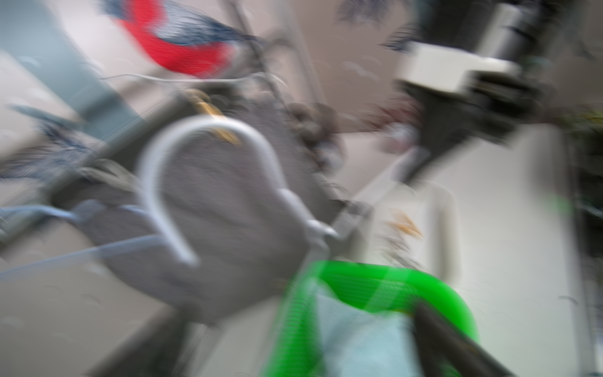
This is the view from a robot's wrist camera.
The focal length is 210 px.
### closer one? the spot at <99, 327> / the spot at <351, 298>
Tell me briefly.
The spot at <351, 298>.

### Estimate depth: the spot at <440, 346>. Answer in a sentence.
It's roughly 7.4 centimetres from the lens.

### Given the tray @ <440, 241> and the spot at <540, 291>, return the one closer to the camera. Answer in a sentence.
The spot at <540, 291> is the nearer one.

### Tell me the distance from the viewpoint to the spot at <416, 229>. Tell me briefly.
Somewhere near 46.9 centimetres.

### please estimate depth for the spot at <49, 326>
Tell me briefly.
Maybe 43.0 centimetres.

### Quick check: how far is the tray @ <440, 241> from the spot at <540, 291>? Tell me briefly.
Somewhere around 14.7 centimetres.

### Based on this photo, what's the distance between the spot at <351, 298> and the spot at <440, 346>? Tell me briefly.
37.4 centimetres or so.

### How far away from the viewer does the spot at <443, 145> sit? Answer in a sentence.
I'd say 18.5 centimetres.

